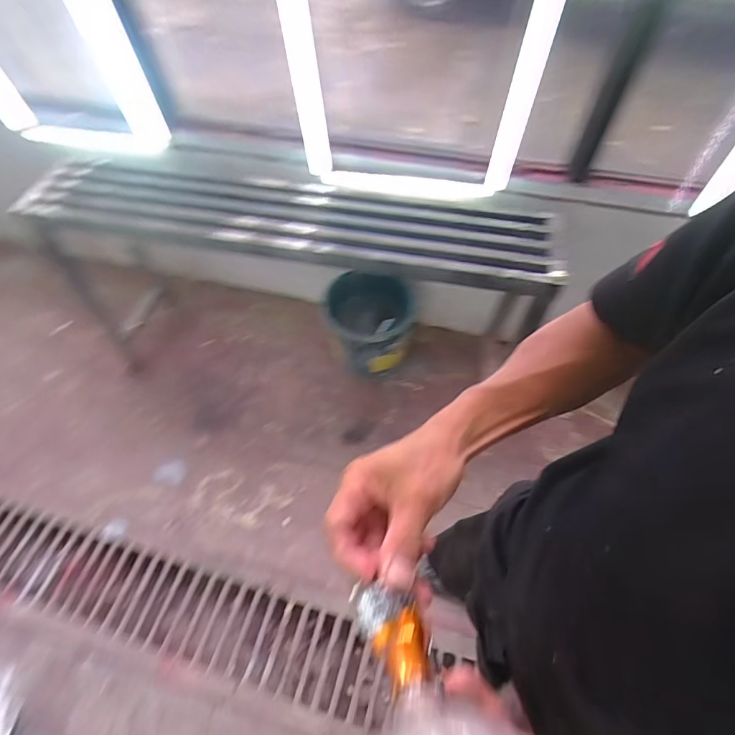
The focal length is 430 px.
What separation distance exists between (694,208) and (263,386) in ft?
4.697

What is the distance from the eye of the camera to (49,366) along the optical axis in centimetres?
174.7

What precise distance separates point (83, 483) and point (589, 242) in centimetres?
178.4

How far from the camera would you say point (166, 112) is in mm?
1346

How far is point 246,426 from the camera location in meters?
1.613

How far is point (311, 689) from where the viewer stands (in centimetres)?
124.8

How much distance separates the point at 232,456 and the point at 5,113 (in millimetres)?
1446

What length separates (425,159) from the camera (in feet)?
4.027

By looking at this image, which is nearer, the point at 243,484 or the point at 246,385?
the point at 243,484

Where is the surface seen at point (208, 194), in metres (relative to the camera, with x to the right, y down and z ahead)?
(-0.463, -0.505, 1.253)

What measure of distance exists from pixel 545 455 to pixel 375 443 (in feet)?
2.495

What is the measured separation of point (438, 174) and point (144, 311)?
1.387 metres

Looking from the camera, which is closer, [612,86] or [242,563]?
[612,86]

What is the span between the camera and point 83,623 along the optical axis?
126.6cm

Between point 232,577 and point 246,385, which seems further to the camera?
point 246,385

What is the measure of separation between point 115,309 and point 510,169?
5.190ft

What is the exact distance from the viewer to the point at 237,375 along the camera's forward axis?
1.686m

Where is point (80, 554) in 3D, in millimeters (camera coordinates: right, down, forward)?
(-930, 605, 1391)

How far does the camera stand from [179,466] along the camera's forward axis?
1522 millimetres

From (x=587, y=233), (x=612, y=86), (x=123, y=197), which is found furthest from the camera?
(x=123, y=197)

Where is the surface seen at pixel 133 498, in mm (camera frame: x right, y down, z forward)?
(-802, 449, 1475)

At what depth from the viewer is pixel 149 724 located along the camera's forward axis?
1.136 meters

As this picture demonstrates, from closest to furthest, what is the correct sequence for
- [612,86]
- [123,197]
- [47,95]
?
[612,86]
[123,197]
[47,95]
